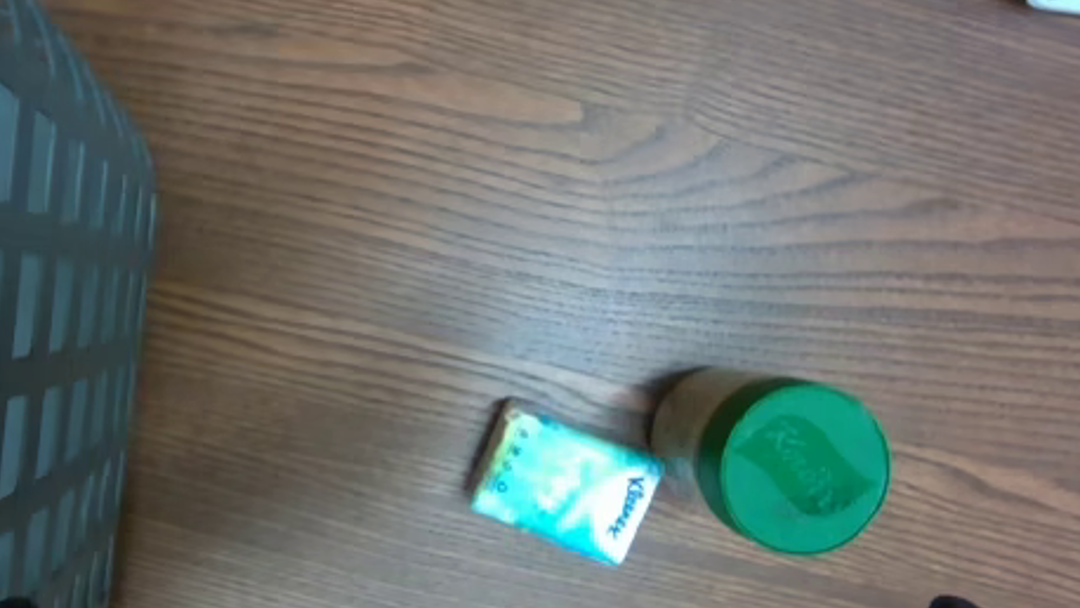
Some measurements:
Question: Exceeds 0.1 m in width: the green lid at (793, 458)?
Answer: no

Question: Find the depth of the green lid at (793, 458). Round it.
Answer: About 28 cm.

